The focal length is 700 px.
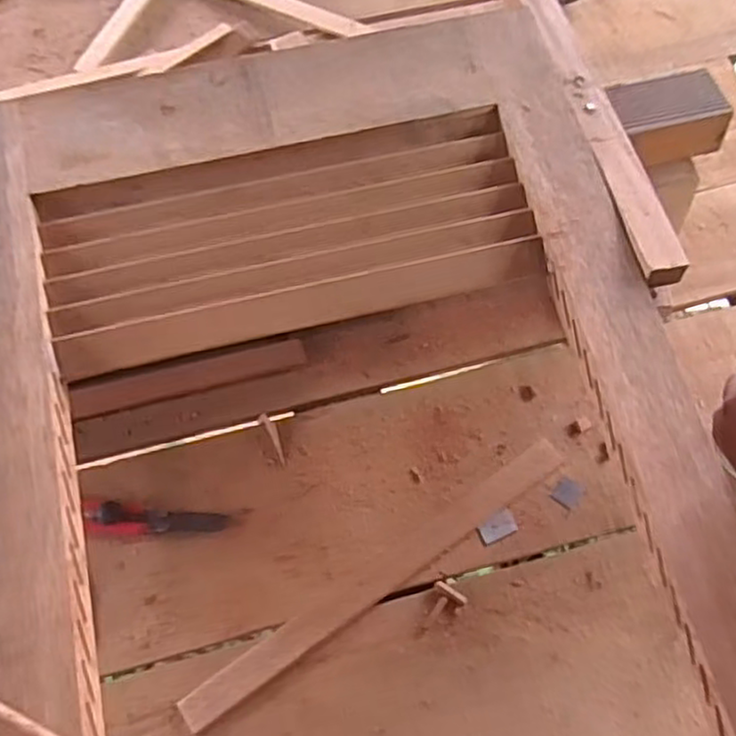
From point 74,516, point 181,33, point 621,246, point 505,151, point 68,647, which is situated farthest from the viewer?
point 181,33

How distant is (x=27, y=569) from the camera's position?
45.3cm

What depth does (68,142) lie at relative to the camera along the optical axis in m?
0.59

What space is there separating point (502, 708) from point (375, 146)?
1.553ft

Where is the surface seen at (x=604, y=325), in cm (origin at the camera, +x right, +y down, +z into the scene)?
(17.5, -3.0, 51.4)

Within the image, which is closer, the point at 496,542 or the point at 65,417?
the point at 65,417

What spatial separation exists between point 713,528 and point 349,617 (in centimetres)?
30.0

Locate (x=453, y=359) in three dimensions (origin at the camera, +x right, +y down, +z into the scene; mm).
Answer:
(89, -7, 721)

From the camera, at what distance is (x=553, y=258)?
54.3cm

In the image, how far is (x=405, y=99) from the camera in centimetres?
60.7

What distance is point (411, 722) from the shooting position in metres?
0.54

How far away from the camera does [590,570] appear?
591mm

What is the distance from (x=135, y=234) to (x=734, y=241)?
60.6 cm

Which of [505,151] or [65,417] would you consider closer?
[65,417]

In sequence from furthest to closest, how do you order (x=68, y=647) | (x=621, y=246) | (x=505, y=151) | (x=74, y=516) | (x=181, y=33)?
(x=181, y=33), (x=505, y=151), (x=621, y=246), (x=74, y=516), (x=68, y=647)

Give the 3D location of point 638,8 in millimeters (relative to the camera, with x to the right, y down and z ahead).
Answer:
(349, -457, 930)

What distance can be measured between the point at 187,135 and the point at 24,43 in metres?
0.52

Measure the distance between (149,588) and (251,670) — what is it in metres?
0.12

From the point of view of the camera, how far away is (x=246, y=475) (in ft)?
2.15

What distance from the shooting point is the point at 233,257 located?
55.8 centimetres

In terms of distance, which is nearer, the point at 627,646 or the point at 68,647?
the point at 68,647

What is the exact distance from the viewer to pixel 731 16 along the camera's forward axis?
93.9 cm

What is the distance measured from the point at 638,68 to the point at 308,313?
588mm
